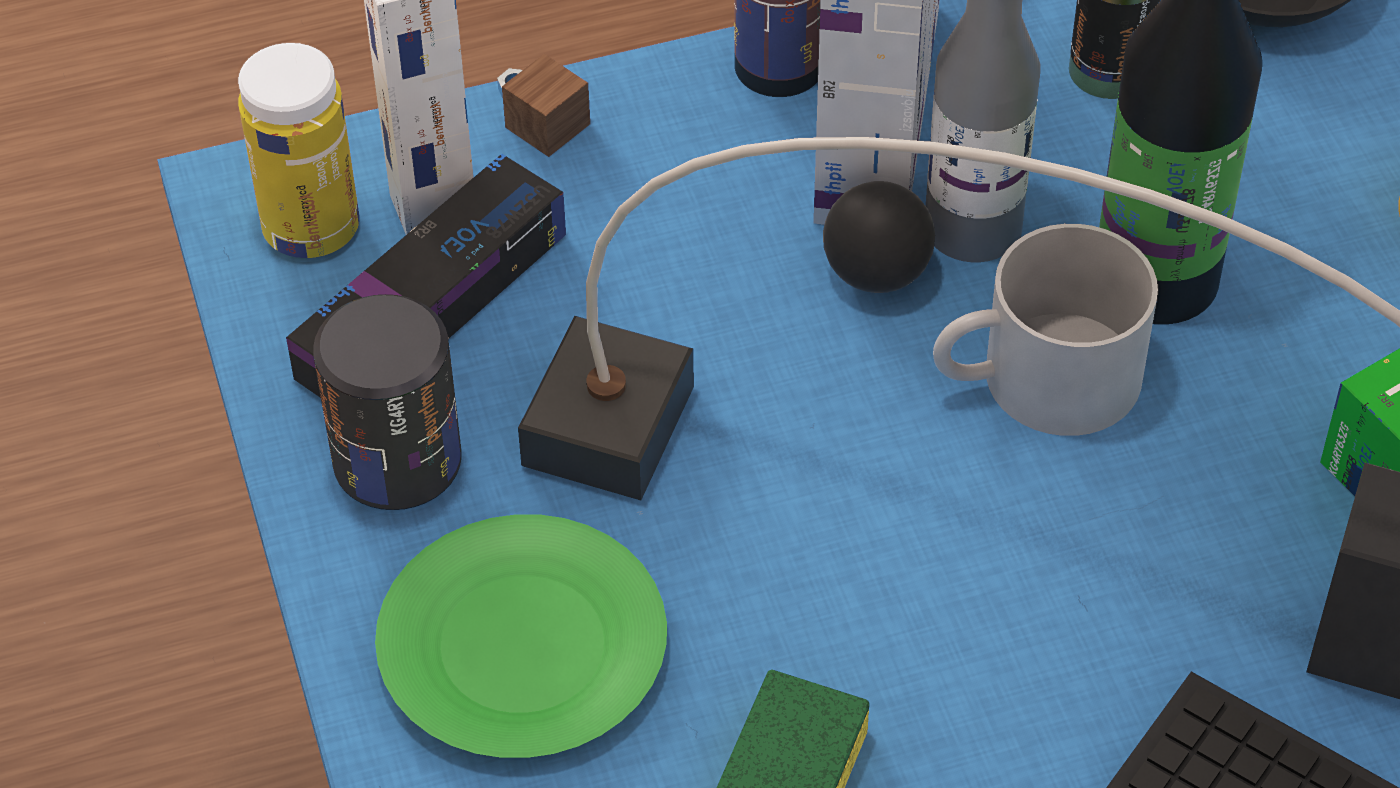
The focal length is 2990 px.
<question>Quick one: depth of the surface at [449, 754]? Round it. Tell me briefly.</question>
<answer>It's about 5 ft away.</answer>
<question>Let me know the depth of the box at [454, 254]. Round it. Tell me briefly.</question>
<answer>The box at [454, 254] sits about 6 ft away.</answer>
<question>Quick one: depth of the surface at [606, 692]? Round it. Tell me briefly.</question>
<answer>Close to 5 ft.</answer>
